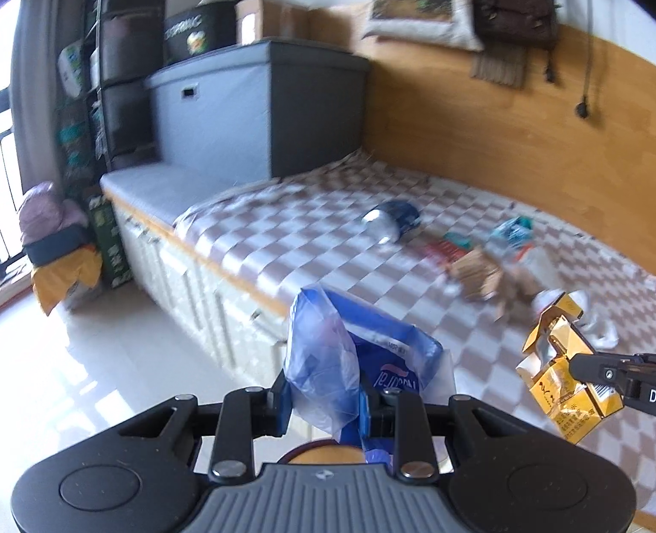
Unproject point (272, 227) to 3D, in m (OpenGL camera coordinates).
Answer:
(-0.097, 0.070, -0.553)

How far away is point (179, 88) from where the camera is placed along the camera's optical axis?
0.798 meters

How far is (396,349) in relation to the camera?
144 millimetres

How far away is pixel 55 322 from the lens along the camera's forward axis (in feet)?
3.412

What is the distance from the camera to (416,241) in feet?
1.784

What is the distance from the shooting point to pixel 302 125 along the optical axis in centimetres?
71.0

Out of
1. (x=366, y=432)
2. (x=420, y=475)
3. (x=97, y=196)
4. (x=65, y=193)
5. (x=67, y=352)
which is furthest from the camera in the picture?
(x=65, y=193)

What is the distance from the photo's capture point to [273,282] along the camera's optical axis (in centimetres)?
42.7

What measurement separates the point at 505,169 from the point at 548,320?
2.109 ft

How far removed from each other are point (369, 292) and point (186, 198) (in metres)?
0.527

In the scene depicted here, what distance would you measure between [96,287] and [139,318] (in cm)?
32.3

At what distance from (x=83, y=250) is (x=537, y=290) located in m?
1.497

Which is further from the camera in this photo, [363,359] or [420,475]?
[363,359]

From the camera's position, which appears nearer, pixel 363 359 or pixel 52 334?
pixel 363 359

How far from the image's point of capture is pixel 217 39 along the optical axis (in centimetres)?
77.5

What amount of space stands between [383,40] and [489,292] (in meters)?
0.778

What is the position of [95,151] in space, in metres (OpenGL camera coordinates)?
(-1.023, 0.549, -1.072)

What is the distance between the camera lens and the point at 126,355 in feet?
3.106

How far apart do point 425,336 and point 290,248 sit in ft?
1.195

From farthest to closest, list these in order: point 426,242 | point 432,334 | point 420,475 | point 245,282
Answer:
point 426,242
point 245,282
point 432,334
point 420,475

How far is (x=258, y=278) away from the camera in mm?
444

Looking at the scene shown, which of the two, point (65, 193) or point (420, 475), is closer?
point (420, 475)

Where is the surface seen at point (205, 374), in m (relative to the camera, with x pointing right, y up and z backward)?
(-0.389, -0.334, -0.914)
